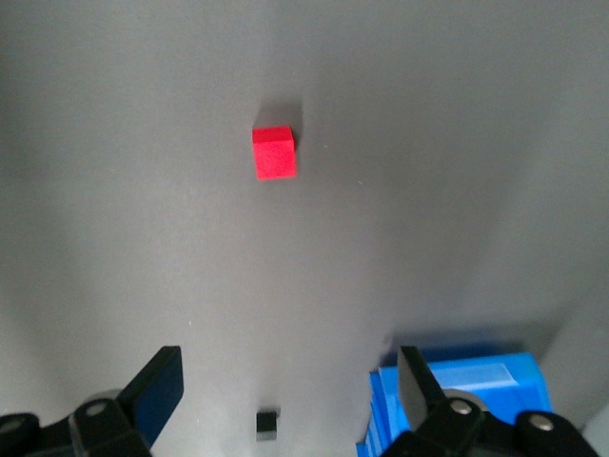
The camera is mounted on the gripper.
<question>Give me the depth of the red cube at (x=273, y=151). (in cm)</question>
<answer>Roughly 31.8 cm</answer>
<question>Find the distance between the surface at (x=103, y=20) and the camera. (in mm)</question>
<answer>Roughly 279 mm</answer>
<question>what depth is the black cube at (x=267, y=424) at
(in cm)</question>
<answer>Roughly 65.4 cm</answer>
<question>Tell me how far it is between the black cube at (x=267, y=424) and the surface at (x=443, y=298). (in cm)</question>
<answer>Roughly 38.5 cm</answer>
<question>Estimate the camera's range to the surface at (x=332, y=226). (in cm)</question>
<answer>Roughly 42.6 cm</answer>
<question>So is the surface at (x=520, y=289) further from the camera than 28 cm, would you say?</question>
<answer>Yes</answer>
